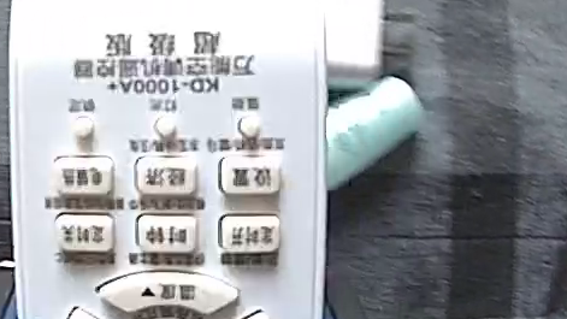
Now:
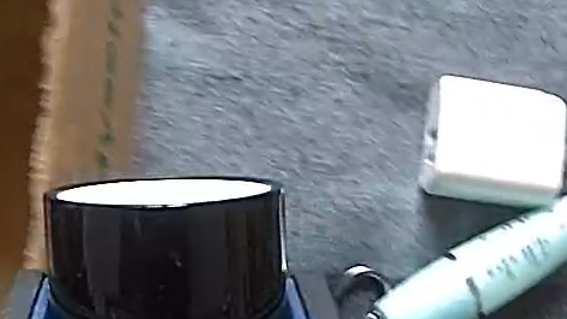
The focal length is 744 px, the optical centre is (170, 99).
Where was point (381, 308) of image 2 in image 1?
hidden
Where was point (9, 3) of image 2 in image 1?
out of view
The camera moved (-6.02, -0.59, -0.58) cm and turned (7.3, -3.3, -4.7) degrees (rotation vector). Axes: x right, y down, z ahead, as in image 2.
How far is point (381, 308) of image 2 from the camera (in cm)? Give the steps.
Same point in image 1: hidden, so can't triangulate
Depth ≈ 24.7 cm
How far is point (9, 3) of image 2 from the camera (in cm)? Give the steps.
Same point in image 1: out of view, so can't triangulate
Depth ≈ 29.7 cm
